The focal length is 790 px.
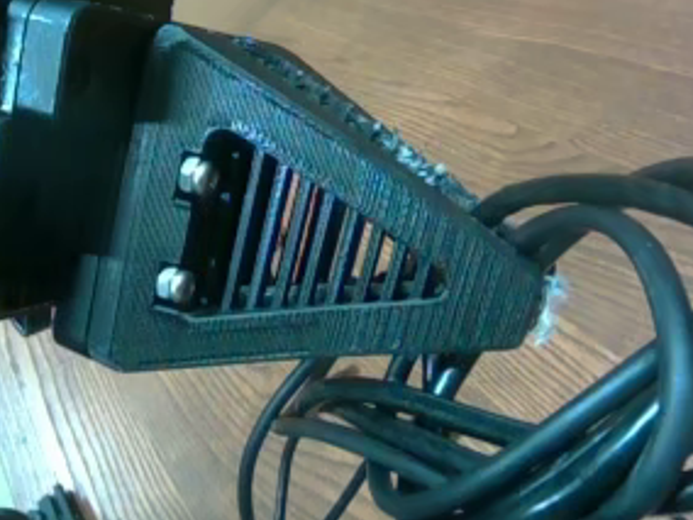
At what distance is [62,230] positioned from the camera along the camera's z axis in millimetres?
142

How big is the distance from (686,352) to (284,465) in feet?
1.651

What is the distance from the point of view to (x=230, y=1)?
3.346 ft

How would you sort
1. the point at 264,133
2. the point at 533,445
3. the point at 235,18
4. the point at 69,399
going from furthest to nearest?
the point at 235,18, the point at 69,399, the point at 264,133, the point at 533,445

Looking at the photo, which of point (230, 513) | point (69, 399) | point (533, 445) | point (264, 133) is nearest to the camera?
point (533, 445)

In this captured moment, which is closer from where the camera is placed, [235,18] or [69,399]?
[69,399]

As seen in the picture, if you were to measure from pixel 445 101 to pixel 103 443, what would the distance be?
442mm

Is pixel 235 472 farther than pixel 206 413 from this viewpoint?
No

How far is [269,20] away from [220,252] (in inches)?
36.37

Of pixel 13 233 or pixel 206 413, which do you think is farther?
pixel 206 413

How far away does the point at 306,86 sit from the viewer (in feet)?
0.527

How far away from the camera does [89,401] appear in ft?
2.413

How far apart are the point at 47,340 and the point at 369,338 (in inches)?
29.95

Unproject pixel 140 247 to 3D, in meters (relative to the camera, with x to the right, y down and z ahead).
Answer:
(-0.039, -0.002, 0.146)

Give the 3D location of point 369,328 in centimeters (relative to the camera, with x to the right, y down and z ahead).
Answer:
(0.4, 1.2, 14.6)

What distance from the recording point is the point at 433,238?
142mm

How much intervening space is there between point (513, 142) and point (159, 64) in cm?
57.4

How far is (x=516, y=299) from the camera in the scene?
0.465ft

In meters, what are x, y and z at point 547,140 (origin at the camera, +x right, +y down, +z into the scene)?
(0.155, -0.095, 0.665)

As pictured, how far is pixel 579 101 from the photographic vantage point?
67.6 cm

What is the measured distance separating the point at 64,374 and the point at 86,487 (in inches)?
5.89

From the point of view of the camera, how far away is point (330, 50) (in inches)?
35.63

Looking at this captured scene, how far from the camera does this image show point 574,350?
0.543 m
